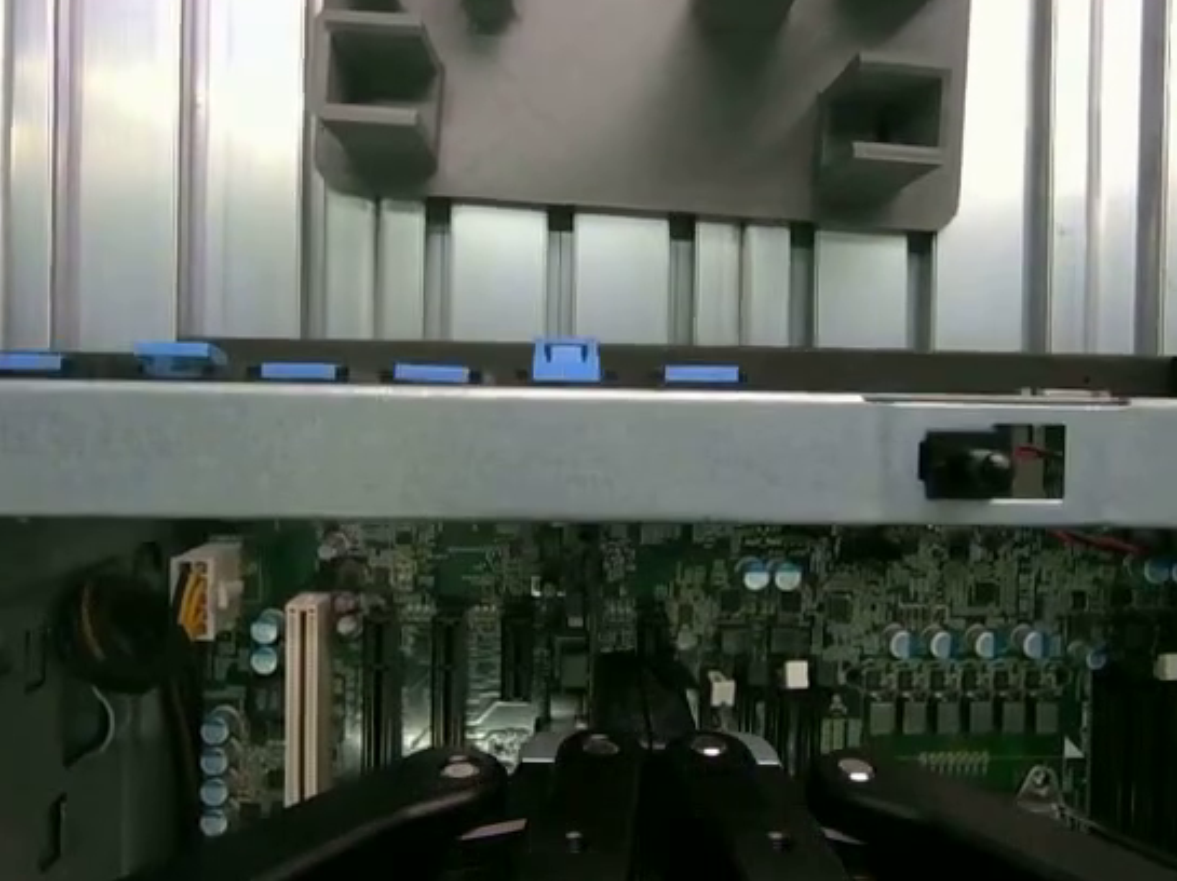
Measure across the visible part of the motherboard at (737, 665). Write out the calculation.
True size ≈ 27.7 cm
Edge pixels: (203, 681), (1112, 654)
Size in the image = √((1112 - 203)² + (681 - 654)²) = 909 px
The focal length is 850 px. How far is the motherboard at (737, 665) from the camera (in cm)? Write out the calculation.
Distance = focal length × true size / size in the image = 850 × 27.7 / 909 = 25.9 cm
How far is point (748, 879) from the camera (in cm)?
7.8
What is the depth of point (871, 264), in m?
0.282
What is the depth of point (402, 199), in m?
0.272
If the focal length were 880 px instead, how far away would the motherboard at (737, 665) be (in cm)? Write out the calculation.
Distance = focal length × true size / size in the image = 880 × 27.7 / 909 = 26.8 cm
